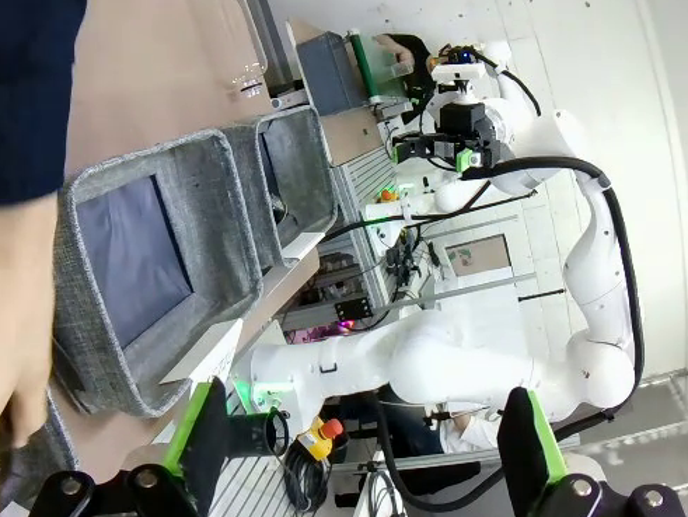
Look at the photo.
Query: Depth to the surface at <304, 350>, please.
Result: 36.2 inches.
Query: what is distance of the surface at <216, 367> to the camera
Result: 22.0 inches.
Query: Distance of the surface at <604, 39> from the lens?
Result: 90.9 inches.
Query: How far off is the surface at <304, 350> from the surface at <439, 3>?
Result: 92.3 inches.
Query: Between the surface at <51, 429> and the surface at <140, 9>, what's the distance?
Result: 27.1 inches.
